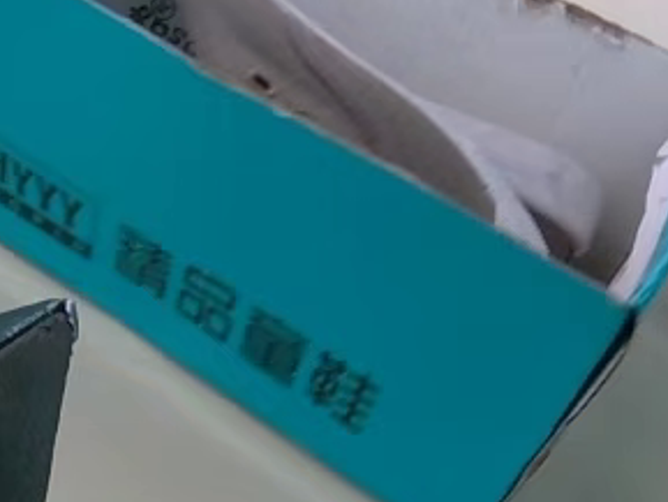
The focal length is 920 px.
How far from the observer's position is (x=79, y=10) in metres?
0.21

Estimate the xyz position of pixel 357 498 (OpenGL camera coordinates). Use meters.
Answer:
(0.006, -0.064, -0.234)

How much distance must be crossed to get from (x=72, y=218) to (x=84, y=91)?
0.04 metres

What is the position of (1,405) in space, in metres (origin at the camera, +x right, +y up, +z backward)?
(-0.029, -0.014, -0.079)

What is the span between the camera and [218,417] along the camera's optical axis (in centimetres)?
24.0

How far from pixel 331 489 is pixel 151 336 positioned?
6.4 centimetres

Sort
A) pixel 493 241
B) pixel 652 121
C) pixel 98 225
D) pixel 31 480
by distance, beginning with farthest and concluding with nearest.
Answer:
pixel 652 121
pixel 98 225
pixel 493 241
pixel 31 480

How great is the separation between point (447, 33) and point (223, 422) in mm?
160

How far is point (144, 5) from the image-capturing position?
29.2 cm

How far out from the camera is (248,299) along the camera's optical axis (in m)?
0.22

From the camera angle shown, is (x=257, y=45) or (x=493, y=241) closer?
(x=493, y=241)

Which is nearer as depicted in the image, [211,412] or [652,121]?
[211,412]

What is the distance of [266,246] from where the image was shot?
0.694 ft

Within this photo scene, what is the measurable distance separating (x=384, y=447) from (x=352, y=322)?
35 mm

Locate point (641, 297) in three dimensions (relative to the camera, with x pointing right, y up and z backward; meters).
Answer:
(0.061, -0.009, -0.183)

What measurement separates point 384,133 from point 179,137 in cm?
7.2

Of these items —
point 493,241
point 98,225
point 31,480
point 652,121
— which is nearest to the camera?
point 31,480

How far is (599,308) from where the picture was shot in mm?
180

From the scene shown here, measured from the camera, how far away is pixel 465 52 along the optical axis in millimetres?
318

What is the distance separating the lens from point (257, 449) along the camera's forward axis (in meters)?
0.24

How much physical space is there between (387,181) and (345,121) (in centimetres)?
8.2

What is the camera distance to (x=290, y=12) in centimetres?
26.7
